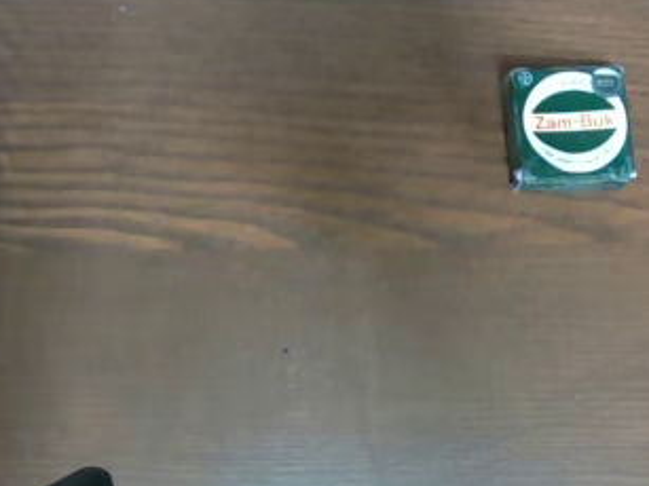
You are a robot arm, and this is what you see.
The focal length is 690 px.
Query: what depth is the spot at [174, 7] at
In cm, please. Round it. Number only.
Result: 40
Query: depth of the spot at [140, 438]
In cm, please. Round it. Number only.
Result: 36
Query: How far does the camera sit from the spot at [567, 389]? In cm, please. Round it. Number only.
Result: 35
Query: In this image, is the spot at [493, 465] over 14 centimetres away from the camera? (yes/no)
Result: yes
Query: distance camera the spot at [271, 30]
In cm, please. Round it. Number only.
Result: 40
Query: How far away from the viewer does the spot at [487, 148] sit? In cm, please. Round it. Number only.
Result: 37
